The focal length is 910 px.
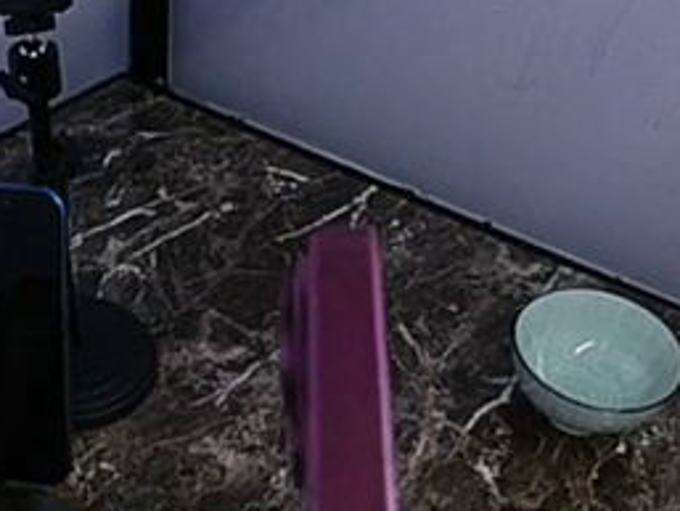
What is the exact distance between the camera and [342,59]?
84.0 centimetres

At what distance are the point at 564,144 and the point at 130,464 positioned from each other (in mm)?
448

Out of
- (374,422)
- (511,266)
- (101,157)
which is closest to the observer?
(374,422)

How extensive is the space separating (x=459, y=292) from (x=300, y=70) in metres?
0.314

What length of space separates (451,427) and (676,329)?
0.694 ft

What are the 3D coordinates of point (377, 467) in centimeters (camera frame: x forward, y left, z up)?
(8.1, -0.3, -1.9)

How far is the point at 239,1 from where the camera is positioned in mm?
874

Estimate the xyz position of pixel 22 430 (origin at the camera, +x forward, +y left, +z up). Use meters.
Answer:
(0.410, 0.150, -0.085)

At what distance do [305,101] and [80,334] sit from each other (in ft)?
1.326

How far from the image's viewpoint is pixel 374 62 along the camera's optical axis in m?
0.821

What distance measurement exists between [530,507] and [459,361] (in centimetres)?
12.7

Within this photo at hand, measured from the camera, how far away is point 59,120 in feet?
2.665

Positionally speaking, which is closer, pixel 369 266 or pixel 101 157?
pixel 369 266

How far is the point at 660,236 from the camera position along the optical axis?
0.744 m

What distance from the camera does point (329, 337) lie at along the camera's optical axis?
0.091m

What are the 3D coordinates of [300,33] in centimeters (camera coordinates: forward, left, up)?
(85.2, 3.8, 21.2)

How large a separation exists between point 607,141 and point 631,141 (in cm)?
2.1

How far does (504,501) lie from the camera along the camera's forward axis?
523mm

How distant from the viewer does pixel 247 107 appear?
93.7cm

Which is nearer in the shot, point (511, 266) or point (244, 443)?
point (244, 443)

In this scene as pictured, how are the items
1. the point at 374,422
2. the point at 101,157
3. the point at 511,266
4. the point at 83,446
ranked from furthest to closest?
the point at 101,157, the point at 511,266, the point at 83,446, the point at 374,422

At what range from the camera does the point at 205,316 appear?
627mm

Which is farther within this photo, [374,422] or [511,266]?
[511,266]
